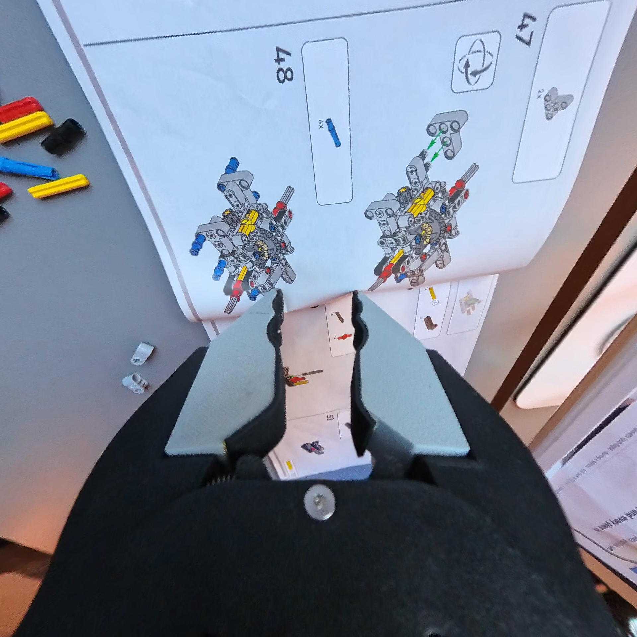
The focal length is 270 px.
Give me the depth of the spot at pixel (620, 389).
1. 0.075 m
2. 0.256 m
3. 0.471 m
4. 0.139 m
4
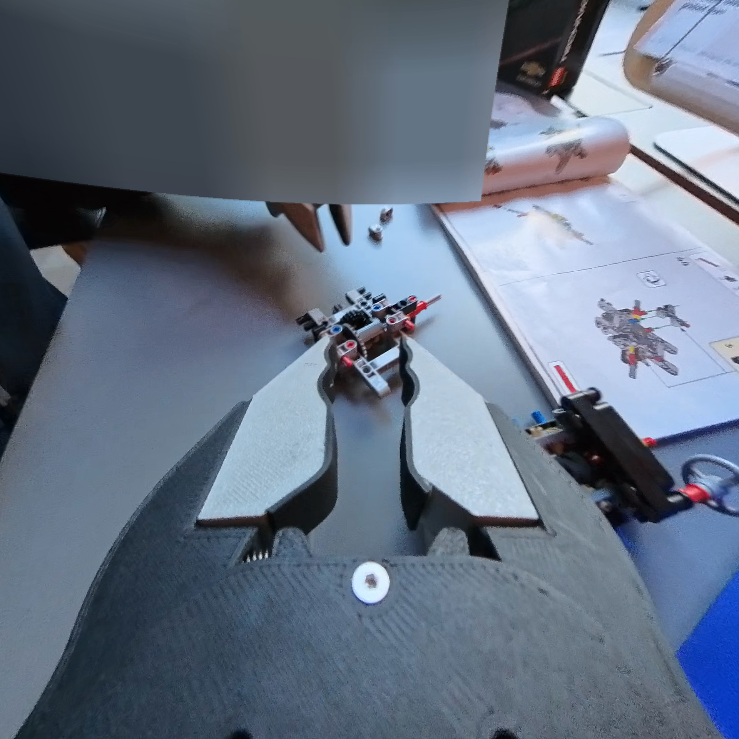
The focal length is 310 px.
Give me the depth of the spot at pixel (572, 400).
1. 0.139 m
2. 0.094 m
1
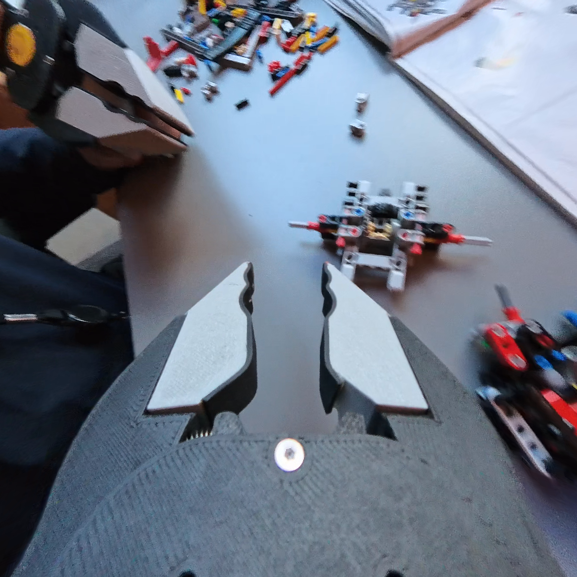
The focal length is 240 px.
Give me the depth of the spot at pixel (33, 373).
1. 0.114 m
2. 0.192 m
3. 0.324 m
2
